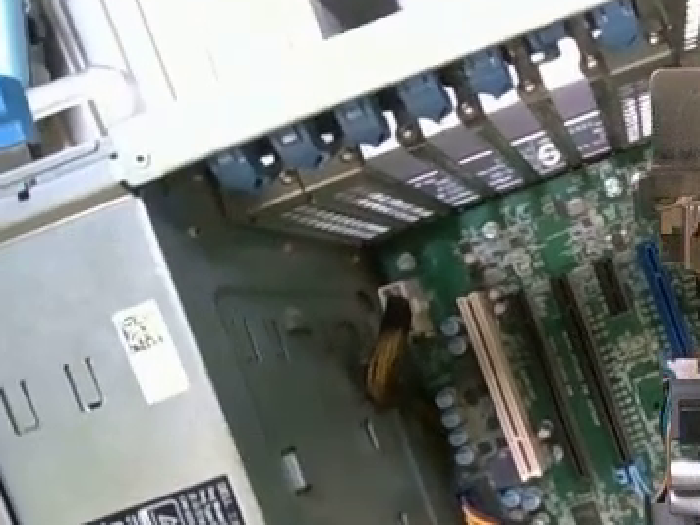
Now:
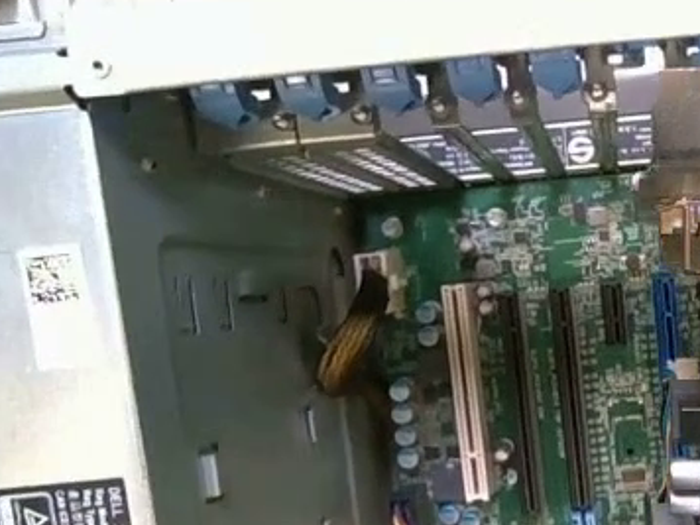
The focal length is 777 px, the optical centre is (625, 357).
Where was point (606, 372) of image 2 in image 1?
[618, 340]
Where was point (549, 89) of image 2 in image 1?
[488, 93]
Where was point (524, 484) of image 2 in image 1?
[570, 456]
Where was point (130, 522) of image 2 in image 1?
[239, 508]
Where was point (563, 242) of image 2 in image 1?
[553, 237]
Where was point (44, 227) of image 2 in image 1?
[127, 292]
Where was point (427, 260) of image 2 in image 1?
[441, 281]
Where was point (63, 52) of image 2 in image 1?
[114, 155]
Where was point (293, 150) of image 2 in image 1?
[302, 199]
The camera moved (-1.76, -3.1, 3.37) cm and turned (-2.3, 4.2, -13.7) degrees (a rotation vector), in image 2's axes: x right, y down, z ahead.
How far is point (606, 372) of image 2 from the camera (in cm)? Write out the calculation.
Match in image 1: (618, 340)
Lens distortion: small
Without the rotation = (618, 340) rotated by (2.3, -4.2, 13.7) degrees = (569, 301)
Parallax in y = 301 − 372 = -71 px
Pixels from centre = 301 − 357 = -56 px
Depth = (focal length × move down − pixels from centre × move ahead) / parallax = (777 × (-3.1) − (-56) × 3.37) / (-71) = (-2408.7 − (-188.72)) / (-71) = -2219.98 / (-71) = 31.3 cm
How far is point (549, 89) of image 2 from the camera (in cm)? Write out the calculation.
Match in image 1: (488, 93)
Lens distortion: small
Without the rotation = (488, 93) rotated by (2.3, -4.2, 13.7) degrees = (499, 22)
Parallax in y = 22 − 89 = -67 px
Pixels from centre = 22 − 357 = -335 px
Depth = (focal length × move down − pixels from centre × move ahead) / parallax = (777 × (-3.1) − (-335) × 3.37) / (-67) = (-2408.7 − (-1128.95)) / (-67) = -1279.75 / (-67) = 19.1 cm
